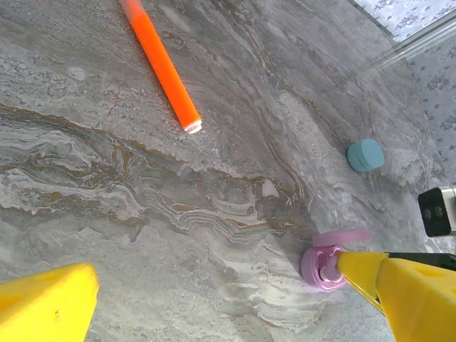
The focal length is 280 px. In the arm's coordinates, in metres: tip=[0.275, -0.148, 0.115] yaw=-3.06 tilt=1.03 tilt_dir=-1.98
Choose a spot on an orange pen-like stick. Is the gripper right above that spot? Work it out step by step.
Orange pen-like stick: at (174, 89)
Going straight down, the gripper lands at: (131, 283)
Gap right in the picture ≈ 0.008 m
Gap up in the picture ≈ 0.139 m
Picture right, in the arm's axes = (cos(yaw), sin(yaw)) = (cos(-3.06), sin(-3.06)) = (-0.997, -0.082)
Picture up, in the arm's axes = (-sin(yaw), cos(yaw)) = (0.082, -0.997)
Move = gap right × picture right + gap up × picture up = 0.008 × (-0.997, -0.082) + 0.139 × (0.082, -0.997) = (0.003, -0.139) m
Target = tip + move = (0.275, -0.148) + (0.003, -0.139) = (0.278, -0.287) m
Length of the move = √(0.003² + (-0.139)²) = 0.139 m
Lined up (within 0.02 m)? 0.139 ≥ 0.02, so no
